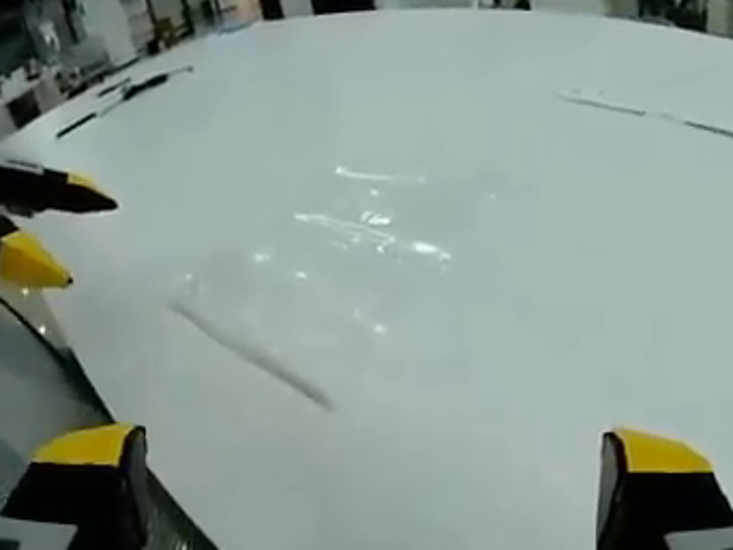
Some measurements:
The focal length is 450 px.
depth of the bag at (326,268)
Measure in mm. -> The z-distance from the camera to the bag at (326,268) is 341 millimeters.
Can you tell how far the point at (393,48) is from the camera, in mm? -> The depth of the point at (393,48) is 834 millimeters.
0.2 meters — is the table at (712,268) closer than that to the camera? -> no
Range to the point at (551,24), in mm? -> The camera is separated from the point at (551,24) by 841 millimeters.
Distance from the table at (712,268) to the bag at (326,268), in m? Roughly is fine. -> The distance separating the bag at (326,268) and the table at (712,268) is roughly 0.29 meters.
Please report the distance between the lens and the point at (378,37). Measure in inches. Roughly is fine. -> The distance between the lens and the point at (378,37) is 37 inches.
